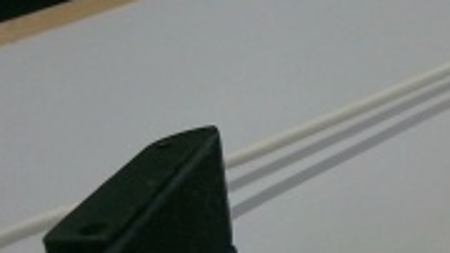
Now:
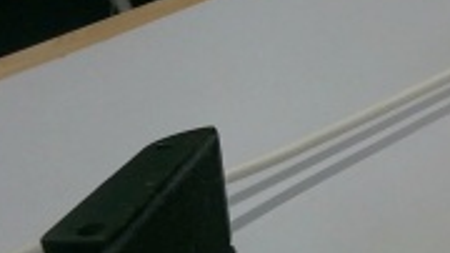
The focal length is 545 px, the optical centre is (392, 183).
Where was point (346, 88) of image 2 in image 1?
[321, 87]
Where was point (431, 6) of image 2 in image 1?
[411, 3]
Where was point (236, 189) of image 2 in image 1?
hidden
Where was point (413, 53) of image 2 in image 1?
[392, 53]
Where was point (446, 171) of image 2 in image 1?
[426, 179]
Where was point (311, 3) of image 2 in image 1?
out of view
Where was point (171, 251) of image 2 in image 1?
on the gripper
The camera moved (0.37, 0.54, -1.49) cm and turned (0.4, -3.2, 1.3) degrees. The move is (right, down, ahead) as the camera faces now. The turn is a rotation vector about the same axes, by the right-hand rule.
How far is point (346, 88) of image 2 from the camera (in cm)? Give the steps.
In image 1: (321, 87)
Lens distortion: small
Corrected for the turn = (321, 87) rotated by (-0.4, 3.2, -1.3) degrees = (350, 93)
Parallax in y = 93 - 88 = 5 px, too small to triangulate
Estimated depth ≈ 35.0 cm
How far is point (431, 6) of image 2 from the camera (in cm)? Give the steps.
In image 1: (411, 3)
Lens distortion: small
Corrected for the turn = (411, 3) rotated by (-0.4, 3.2, -1.3) degrees = (437, 6)
Parallax in x = 437 - 431 = 6 px, too small to triangulate
Estimated depth ≈ 42.5 cm
